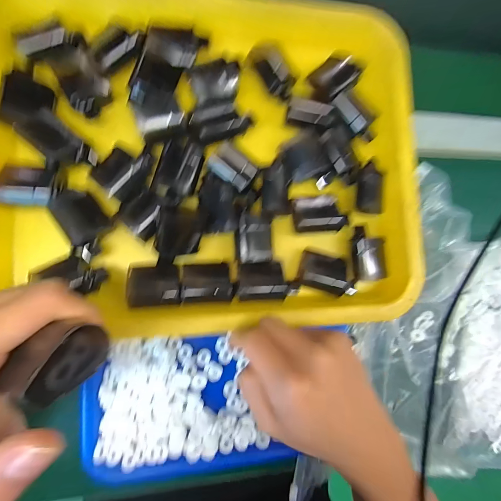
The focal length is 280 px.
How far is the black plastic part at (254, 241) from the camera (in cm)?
25.1
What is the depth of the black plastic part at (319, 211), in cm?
26.3
